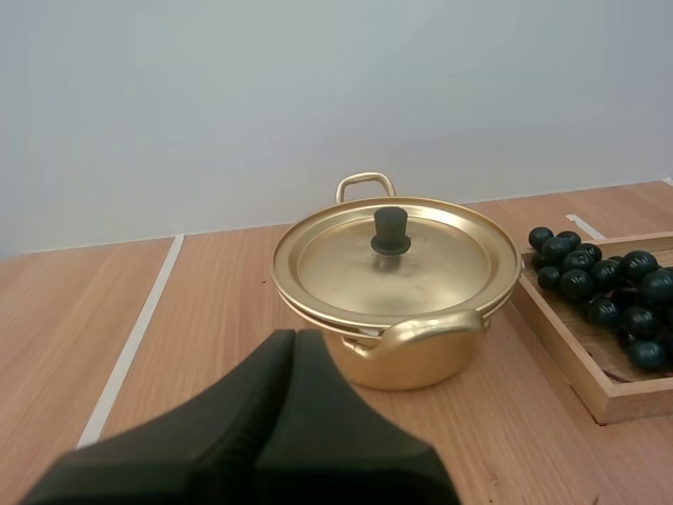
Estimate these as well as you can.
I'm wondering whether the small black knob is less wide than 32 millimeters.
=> Yes.
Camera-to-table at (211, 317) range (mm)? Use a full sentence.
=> Seen from the camera, the table lies at a depth of 356 millimeters.
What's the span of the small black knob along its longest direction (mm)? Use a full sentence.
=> The longest measurement of the small black knob is around 32 millimeters.
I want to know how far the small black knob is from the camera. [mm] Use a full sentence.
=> From the viewpoint of this photo, the small black knob is 273 millimeters away.
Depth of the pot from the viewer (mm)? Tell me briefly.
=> The pot appears at a camera distance of 244 millimeters.
